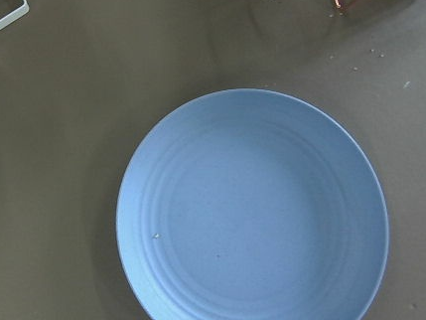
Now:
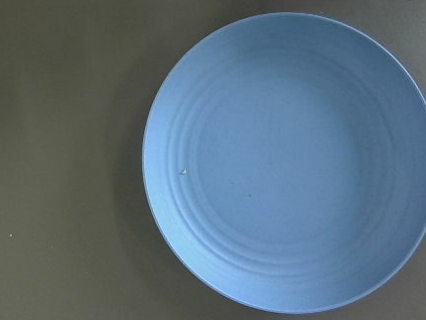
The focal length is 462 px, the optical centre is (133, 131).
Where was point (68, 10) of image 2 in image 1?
[45, 89]
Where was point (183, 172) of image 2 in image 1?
[155, 236]
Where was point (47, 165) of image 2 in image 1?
[28, 234]
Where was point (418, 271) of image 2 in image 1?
out of view
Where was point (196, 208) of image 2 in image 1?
[168, 270]
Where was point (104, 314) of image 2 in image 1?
out of view
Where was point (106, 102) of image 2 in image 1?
[82, 173]
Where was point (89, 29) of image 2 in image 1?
[65, 106]
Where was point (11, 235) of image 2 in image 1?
out of view
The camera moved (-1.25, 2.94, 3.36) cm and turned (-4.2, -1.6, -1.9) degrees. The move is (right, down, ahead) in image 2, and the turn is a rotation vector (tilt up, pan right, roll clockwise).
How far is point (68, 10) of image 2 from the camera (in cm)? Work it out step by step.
Match in image 1: (45, 89)
Lens distortion: small
With the camera's turn undone = (45, 89) rotated by (4.2, 1.6, 1.9) degrees = (60, 52)
Shift in y = 52 - 10 = 42 px
Pixels from centre = 52 - 131 = -79 px
Depth = (focal length · move down - pixels from centre · move ahead) / shift = (462 · 2.94 - (-79) · 3.36) / 42 = (1358.28 - (-265.44)) / 42 = 1623.72 / 42 = 38.7 cm
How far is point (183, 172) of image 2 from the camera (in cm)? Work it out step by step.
Match in image 1: (155, 236)
Lens distortion: small
With the camera's turn undone = (155, 236) rotated by (4.2, 1.6, 1.9) degrees = (165, 202)
Shift in y = 202 - 172 = 30 px
Pixels from centre = 202 - 131 = 71 px
Depth = (focal length · move down - pixels from centre · move ahead) / shift = (462 · 2.94 - 71 · 3.36) / 30 = (1358.28 - 238.56) / 30 = 1119.72 / 30 = 37.3 cm
